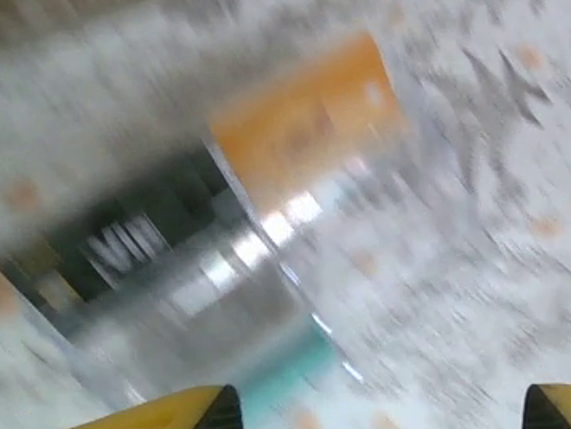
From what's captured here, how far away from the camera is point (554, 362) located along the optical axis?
323 mm

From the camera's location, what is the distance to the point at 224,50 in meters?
0.431

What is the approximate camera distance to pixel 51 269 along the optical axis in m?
0.268

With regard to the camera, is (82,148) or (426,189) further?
(82,148)

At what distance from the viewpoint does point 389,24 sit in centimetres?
42.2

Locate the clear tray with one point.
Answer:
(199,314)

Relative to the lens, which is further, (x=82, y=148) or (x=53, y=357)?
(x=82, y=148)

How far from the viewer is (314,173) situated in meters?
0.280

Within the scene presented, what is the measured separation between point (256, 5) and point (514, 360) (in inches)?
11.54

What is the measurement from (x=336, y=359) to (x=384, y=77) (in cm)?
15.3

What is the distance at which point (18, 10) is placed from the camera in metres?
0.464

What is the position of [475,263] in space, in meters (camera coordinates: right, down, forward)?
(0.110, 0.028, 0.350)

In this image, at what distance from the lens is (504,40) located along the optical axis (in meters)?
0.405

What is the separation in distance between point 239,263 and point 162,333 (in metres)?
0.048

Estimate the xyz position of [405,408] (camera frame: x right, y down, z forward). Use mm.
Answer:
(63, 102, 326)

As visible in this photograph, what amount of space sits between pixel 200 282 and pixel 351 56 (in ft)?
0.410

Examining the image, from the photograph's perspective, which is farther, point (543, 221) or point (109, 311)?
point (543, 221)

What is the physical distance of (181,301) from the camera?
11.68 inches
